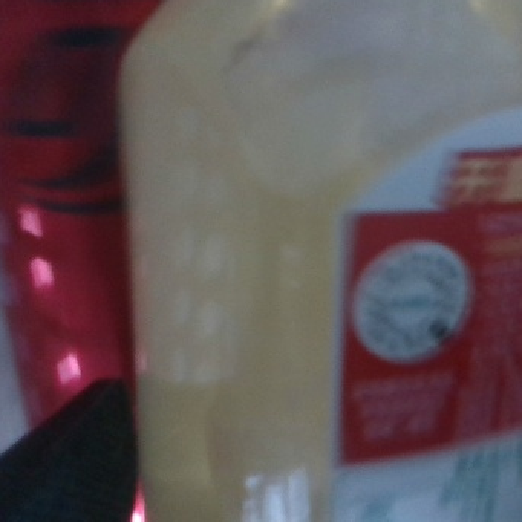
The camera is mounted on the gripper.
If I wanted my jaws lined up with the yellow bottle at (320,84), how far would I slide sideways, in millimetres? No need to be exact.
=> 6 mm to the left
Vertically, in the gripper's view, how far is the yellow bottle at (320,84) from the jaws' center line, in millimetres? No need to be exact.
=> 52 mm up
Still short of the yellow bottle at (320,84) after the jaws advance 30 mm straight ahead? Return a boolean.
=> true
